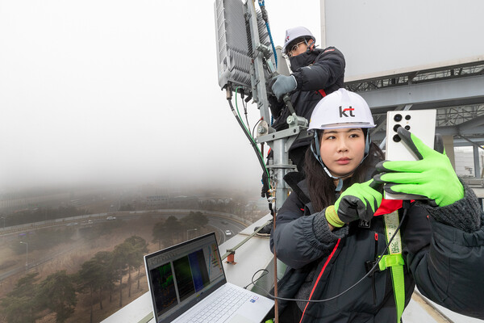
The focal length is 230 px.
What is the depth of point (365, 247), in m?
0.61
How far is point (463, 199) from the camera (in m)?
0.44
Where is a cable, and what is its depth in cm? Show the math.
Pixel: (356, 283)
Edges: (273, 298), (409, 204)
Apparent span = sqrt((409 - 273)^2 + (298 - 204)^2) = 165 px
Physical span: about 41.3 cm
Depth = focal length * physical span / apparent span = 230 * 41.3 / 165 = 57.6 cm
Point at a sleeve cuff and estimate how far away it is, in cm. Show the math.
Pixel: (459, 211)
Edges: (429, 213), (481, 211)
Apparent span = sqrt((481 - 429)^2 + (213 - 211)^2) = 52 px
Physical span: about 10.0 cm
Depth = focal length * physical span / apparent span = 230 * 10.0 / 52 = 44.2 cm
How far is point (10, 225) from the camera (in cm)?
80.0
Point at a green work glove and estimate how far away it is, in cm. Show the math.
Pixel: (422, 174)
Edges: (379, 162), (463, 191)
Apparent span = sqrt((463 - 379)^2 + (191 - 162)^2) = 89 px
Physical span: about 18.0 cm
Depth = focal length * physical span / apparent span = 230 * 18.0 / 89 = 46.5 cm
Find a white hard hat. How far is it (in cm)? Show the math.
Pixel: (341, 111)
Edges: (310, 115), (369, 110)
Apparent span = sqrt((369 - 310)^2 + (115 - 110)^2) = 59 px
Physical span: about 18.8 cm
Depth = focal length * physical span / apparent span = 230 * 18.8 / 59 = 73.3 cm
